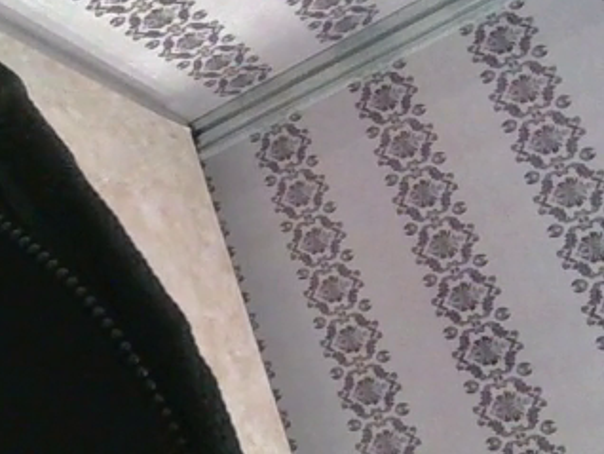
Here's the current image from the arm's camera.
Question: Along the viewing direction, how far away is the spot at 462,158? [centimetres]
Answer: 82 cm

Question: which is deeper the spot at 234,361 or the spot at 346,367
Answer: The spot at 346,367

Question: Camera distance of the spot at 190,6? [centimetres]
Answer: 70 cm

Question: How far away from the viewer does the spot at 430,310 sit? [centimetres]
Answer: 81 cm

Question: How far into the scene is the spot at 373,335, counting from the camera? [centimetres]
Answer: 82 cm

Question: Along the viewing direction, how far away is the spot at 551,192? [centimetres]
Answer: 78 cm

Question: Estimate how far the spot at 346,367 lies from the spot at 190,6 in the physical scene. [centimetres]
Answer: 41 cm

